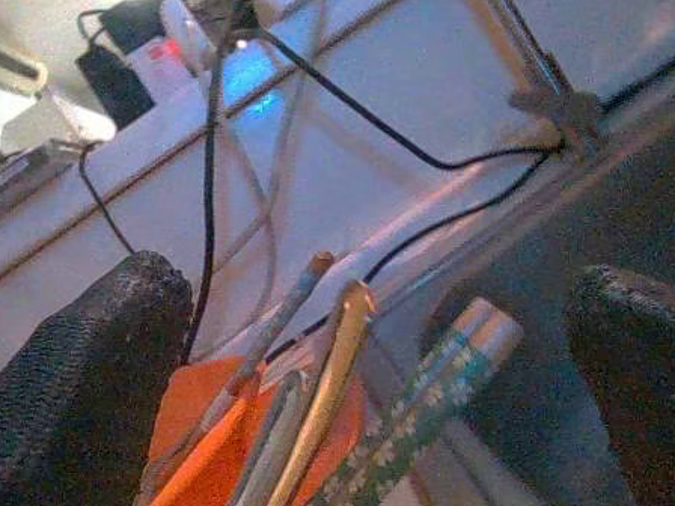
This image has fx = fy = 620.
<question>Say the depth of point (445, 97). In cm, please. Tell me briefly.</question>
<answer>The camera is 51.0 centimeters from point (445, 97).</answer>
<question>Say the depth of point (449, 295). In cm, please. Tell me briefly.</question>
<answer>Maybe 43.6 centimeters.</answer>
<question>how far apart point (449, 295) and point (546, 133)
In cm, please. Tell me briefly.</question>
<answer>Straight line: 18.6 centimeters.</answer>
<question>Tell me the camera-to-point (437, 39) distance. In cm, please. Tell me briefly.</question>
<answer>That's 50.1 centimeters.</answer>
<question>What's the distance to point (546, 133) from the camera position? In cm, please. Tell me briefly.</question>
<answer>Approximately 52.1 centimeters.</answer>
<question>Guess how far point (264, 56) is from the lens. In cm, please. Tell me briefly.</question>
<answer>It's about 48.0 centimeters away.</answer>
